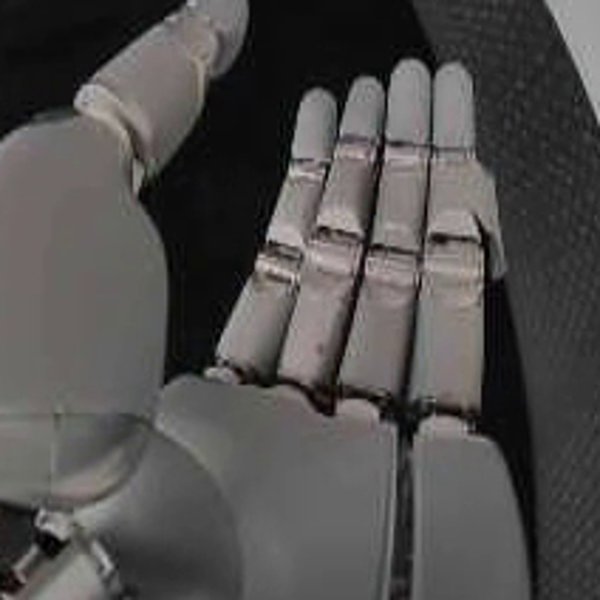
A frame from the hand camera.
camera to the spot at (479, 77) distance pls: Around 26.6 centimeters
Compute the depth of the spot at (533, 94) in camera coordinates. Around 21.3 centimeters
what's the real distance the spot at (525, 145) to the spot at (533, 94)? Around 3.2 centimeters
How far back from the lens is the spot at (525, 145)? Around 23.9 centimeters
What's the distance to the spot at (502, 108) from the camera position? Around 25.2 centimeters
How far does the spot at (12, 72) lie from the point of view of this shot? Around 66.6 centimeters
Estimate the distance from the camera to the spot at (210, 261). Around 60.4 centimeters
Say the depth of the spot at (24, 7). Around 68.2 centimeters
